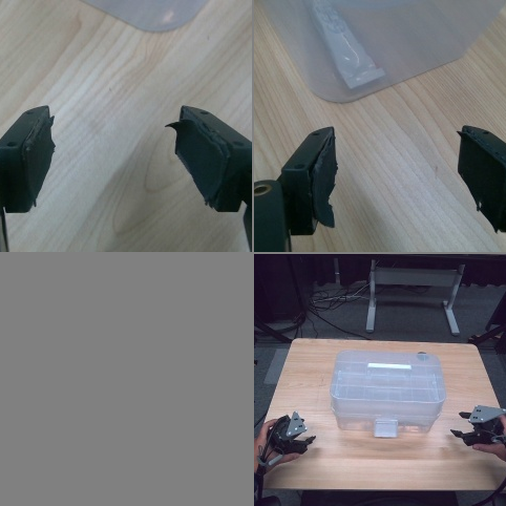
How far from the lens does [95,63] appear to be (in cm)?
16.6

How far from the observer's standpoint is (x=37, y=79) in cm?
17.1

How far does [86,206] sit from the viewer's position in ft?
0.443

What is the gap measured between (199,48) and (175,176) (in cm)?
8.5

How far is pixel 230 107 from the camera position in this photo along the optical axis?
141mm

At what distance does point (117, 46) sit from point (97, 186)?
0.100 metres

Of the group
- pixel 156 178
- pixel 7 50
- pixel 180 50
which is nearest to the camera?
pixel 156 178

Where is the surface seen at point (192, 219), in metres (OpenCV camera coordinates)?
(0.035, 0.050, 0.125)

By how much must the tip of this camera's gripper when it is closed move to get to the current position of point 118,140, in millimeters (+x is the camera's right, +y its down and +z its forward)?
(3, 14, 38)

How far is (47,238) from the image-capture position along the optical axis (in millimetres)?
132

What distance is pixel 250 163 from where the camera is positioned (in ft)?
0.258

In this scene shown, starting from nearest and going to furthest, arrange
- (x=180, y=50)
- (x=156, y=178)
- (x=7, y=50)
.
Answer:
(x=156, y=178), (x=180, y=50), (x=7, y=50)

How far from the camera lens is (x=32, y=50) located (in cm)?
18.1

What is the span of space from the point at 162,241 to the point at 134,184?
3.3 cm

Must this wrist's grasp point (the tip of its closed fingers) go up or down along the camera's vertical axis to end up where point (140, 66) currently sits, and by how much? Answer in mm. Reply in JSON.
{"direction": "up", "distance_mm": 36}

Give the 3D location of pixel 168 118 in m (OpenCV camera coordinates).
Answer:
(0.026, -0.005, 0.145)

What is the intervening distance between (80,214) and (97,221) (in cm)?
1.2

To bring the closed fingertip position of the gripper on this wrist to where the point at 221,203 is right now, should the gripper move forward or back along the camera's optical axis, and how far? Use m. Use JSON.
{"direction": "back", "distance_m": 0.024}

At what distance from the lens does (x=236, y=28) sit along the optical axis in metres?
0.156

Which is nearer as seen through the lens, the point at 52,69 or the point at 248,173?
the point at 248,173

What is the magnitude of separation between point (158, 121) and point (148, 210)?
5.3cm

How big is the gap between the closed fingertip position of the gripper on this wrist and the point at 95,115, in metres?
0.047

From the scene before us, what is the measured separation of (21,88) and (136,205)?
0.401 ft

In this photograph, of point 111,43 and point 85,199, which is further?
point 111,43

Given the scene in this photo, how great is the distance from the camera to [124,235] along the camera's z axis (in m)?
0.127

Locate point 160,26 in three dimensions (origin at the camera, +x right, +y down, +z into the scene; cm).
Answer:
(2.4, -7.1, 16.6)

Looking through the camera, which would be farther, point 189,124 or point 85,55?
point 85,55
